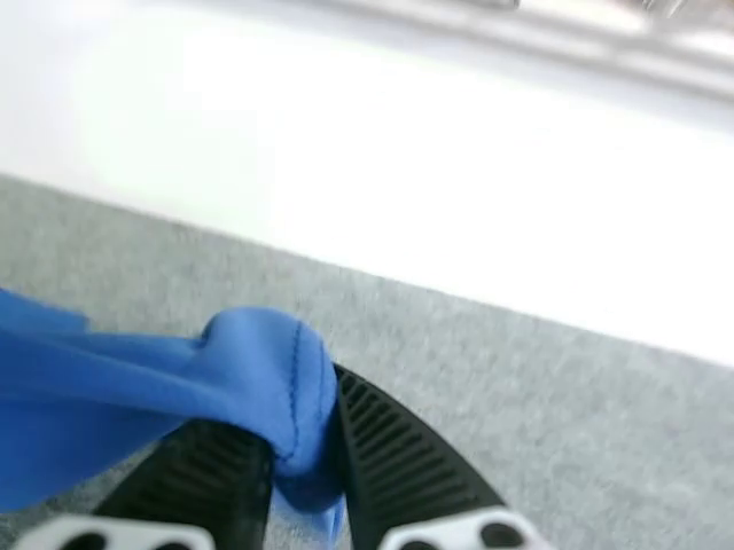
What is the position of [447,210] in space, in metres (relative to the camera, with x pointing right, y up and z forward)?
(0.083, 0.055, 0.486)

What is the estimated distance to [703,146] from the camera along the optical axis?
410 mm

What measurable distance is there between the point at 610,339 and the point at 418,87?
12.03 inches

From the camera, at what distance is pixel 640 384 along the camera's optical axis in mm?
472

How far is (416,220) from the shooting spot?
49.9 cm

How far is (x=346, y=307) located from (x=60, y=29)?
366 mm

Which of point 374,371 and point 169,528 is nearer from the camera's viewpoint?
point 169,528

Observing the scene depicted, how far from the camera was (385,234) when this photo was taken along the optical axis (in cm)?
51.5

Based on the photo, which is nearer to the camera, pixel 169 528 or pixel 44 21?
pixel 169 528

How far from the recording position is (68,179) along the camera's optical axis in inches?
22.44

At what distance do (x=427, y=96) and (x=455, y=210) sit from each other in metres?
0.108

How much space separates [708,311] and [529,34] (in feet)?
1.007

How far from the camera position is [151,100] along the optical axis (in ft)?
1.618

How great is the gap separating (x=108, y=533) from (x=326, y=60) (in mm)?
416

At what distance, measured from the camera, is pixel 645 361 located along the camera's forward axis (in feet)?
1.621

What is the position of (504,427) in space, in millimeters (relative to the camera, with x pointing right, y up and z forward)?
(115, -126, 413)

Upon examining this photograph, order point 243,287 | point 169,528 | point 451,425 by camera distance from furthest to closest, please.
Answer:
point 243,287 > point 451,425 > point 169,528

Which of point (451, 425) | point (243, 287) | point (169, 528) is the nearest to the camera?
point (169, 528)

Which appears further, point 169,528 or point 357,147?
point 357,147

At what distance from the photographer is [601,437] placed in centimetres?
42.2

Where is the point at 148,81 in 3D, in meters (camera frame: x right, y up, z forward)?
(-0.195, 0.173, 0.483)

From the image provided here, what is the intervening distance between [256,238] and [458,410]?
0.914 ft

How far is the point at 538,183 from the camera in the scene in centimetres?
45.4
